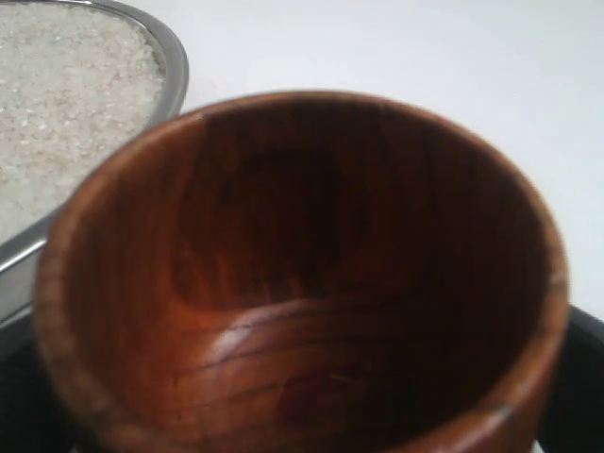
How far apart, point to point, are point (50, 216) and point (581, 193)? Measure in meters. Round it. Just the number.
0.18

Looking at this photo, is point (239, 51) farther from the camera than point (581, 193)?
yes

Depth reading at point (50, 216)? Measure in meters. Round it. Just the number.
0.13

What's the spatial distance between point (239, 51) and point (501, 30)? Measure in meters. Round it. Just the number.
0.16

